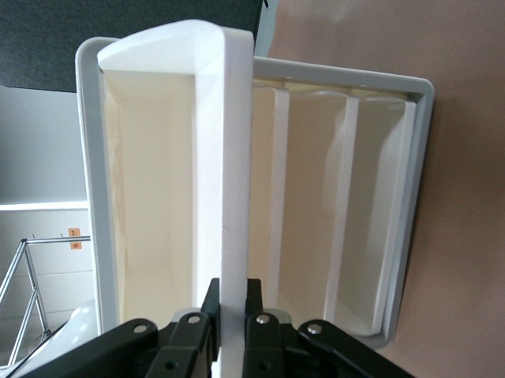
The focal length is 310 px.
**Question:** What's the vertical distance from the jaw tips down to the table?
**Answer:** 0.217 meters

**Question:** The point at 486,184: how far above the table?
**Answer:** 0.000 meters

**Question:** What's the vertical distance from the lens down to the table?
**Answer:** 0.267 meters

